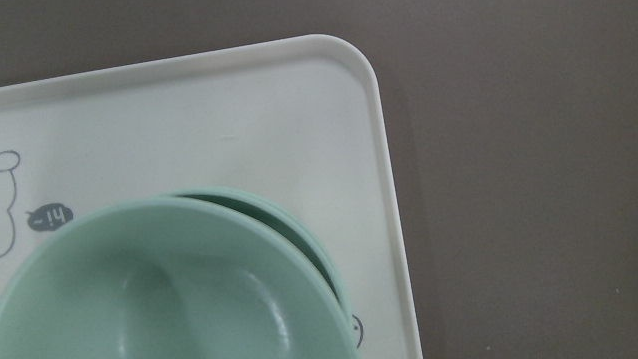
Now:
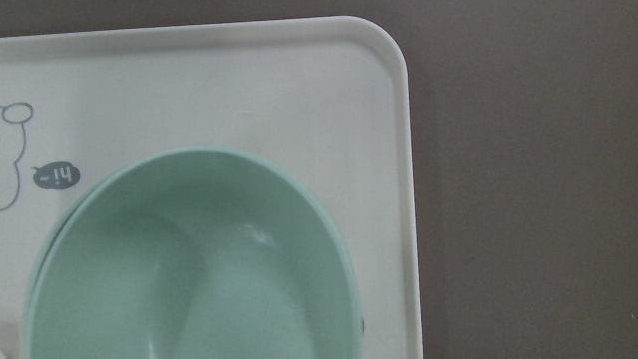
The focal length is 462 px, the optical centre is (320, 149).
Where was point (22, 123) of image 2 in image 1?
[11, 170]
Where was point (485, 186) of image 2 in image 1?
[464, 183]
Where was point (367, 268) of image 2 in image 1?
[360, 274]
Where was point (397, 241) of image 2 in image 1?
[386, 245]
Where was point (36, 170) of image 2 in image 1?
[29, 214]
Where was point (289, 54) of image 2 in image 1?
[262, 76]
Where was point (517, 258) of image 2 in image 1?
[501, 248]
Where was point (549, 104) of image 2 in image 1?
[516, 98]
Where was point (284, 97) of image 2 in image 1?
[262, 118]
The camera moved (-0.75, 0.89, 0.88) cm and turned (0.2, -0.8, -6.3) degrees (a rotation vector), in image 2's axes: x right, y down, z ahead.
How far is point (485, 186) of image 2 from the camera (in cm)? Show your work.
In image 1: (464, 183)
Lens distortion: small
Without the rotation = (464, 183) rotated by (-0.2, 0.8, 6.3) degrees = (466, 201)
Parallax in x = 466 - 485 = -19 px
Pixels from centre = 466 - 320 = 146 px
Depth = (focal length * move right - pixels from centre * move ahead) / parallax = (462 * (-0.75) - 146 * 0.88) / (-19) = (-346.5 - 128.48) / (-19) = -474.98 / (-19) = 25.0 cm
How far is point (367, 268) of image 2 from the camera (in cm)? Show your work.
In image 1: (360, 274)
Lens distortion: small
Without the rotation = (360, 274) rotated by (-0.2, 0.8, 6.3) degrees = (352, 280)
Parallax in x = 352 - 367 = -15 px
Pixels from centre = 352 - 320 = 32 px
Depth = (focal length * move right - pixels from centre * move ahead) / parallax = (462 * (-0.75) - 32 * 0.88) / (-15) = (-346.5 - 28.16) / (-15) = -374.66 / (-15) = 25.0 cm
